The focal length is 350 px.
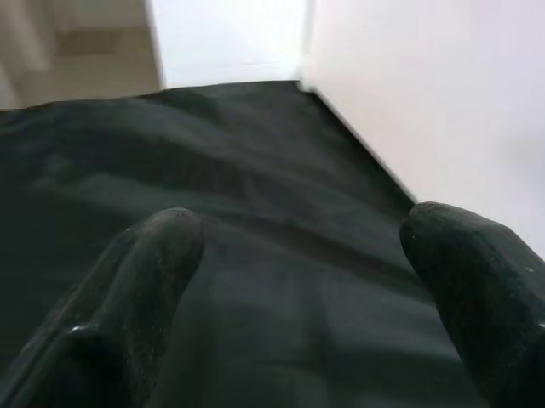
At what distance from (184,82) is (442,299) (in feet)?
1.489

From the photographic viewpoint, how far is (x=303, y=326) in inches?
9.16

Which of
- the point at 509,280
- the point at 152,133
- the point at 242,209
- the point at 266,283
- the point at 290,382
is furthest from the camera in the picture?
the point at 152,133

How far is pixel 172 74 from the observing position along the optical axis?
1.493ft

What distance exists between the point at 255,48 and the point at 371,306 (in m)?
0.368

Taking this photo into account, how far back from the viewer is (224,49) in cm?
45.4

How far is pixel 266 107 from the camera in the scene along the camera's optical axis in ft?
1.490

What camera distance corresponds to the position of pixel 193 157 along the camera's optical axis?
36.7cm

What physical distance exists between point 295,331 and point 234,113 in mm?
294

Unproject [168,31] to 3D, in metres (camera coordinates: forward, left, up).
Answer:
(0.427, 0.134, 0.215)

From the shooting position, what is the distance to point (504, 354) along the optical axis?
62mm

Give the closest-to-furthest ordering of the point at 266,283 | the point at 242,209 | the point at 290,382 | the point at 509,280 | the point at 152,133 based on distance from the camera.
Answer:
the point at 509,280
the point at 290,382
the point at 266,283
the point at 242,209
the point at 152,133

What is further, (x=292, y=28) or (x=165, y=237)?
(x=292, y=28)

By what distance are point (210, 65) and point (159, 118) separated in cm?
10.7

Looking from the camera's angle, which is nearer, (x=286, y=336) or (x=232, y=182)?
(x=286, y=336)

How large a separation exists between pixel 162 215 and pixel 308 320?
0.174 meters

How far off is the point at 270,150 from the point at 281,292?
0.609 feet

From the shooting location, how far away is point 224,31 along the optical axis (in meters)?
0.443

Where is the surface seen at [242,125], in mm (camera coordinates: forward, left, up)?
(419, 41, 95)

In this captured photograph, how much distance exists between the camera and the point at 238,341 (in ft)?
0.730

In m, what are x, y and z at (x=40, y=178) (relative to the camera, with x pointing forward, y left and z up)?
(0.337, 0.231, 0.025)

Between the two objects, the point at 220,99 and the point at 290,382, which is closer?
the point at 290,382

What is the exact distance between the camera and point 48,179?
1.106 feet
